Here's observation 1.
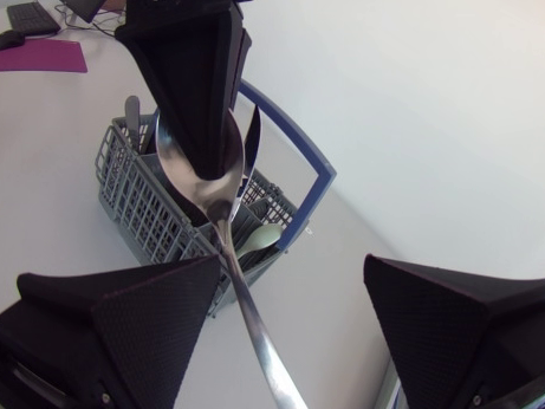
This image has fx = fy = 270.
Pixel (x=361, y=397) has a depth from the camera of 11 inches.
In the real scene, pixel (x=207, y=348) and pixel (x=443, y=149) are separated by 27 inches, point to point.
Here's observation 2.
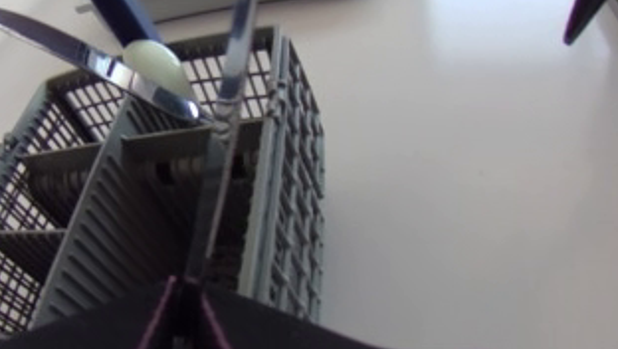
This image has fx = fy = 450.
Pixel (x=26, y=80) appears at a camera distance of 20 inches.
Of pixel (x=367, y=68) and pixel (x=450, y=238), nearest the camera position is pixel (x=450, y=238).
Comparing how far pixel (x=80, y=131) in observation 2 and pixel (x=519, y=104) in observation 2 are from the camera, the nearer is pixel (x=80, y=131) in observation 2.
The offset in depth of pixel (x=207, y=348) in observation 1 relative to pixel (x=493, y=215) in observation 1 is -11 inches.
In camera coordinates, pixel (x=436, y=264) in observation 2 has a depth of 10 inches.
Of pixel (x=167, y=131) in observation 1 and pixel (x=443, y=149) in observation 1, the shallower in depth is pixel (x=167, y=131) in observation 1.
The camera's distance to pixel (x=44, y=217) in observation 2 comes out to 9 inches.
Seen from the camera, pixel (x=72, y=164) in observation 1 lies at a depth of 12 inches.
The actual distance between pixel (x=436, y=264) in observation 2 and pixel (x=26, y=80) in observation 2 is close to 21 inches.
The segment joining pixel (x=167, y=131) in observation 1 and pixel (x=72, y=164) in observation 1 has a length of 12 inches.
